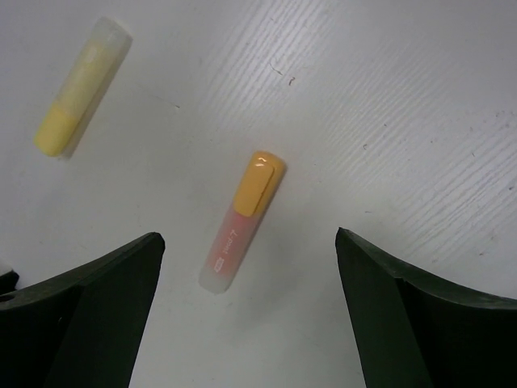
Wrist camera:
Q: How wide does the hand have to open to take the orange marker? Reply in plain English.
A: Edge to edge, the orange marker spans 2.6 centimetres.
